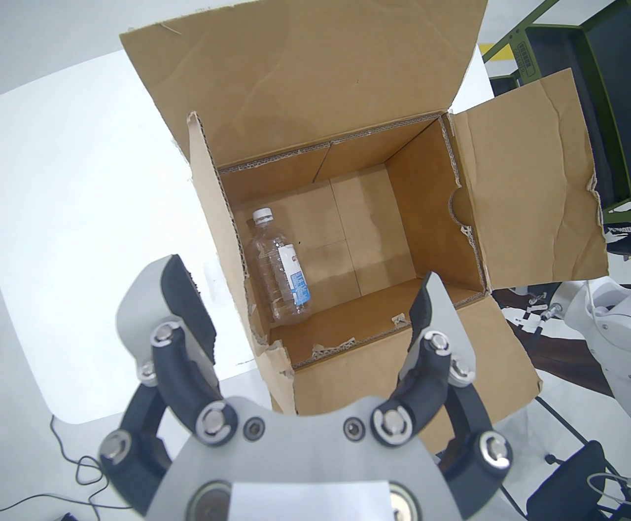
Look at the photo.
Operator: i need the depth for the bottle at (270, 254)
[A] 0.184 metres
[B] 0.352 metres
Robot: B
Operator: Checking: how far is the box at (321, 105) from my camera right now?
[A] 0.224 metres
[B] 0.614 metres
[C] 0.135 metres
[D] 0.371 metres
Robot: A
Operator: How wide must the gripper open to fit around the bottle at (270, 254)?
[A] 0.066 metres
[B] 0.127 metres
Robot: A
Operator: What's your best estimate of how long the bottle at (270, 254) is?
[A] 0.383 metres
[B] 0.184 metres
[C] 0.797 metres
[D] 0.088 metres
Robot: B
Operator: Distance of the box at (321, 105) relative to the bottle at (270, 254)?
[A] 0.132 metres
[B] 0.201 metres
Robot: B
